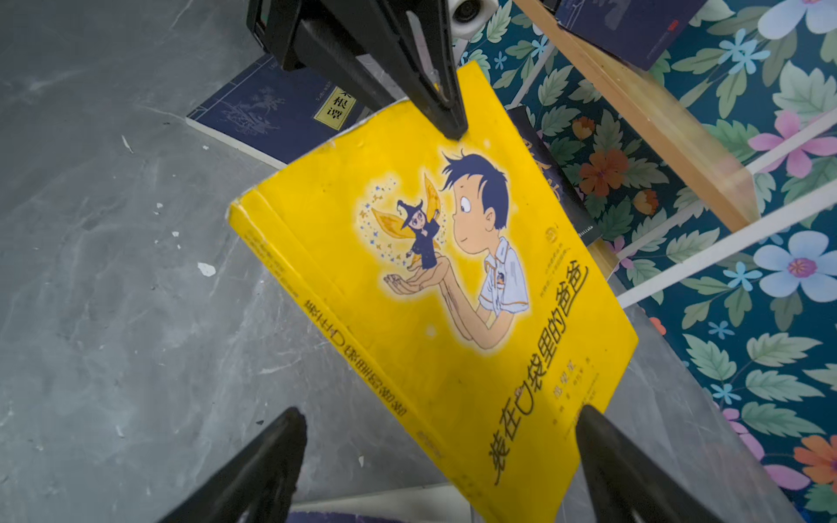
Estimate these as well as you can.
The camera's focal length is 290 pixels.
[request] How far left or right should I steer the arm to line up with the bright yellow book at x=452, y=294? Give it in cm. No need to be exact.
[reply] 1 centimeter to the right.
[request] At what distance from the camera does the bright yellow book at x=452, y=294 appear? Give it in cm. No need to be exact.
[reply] Around 14 centimeters.
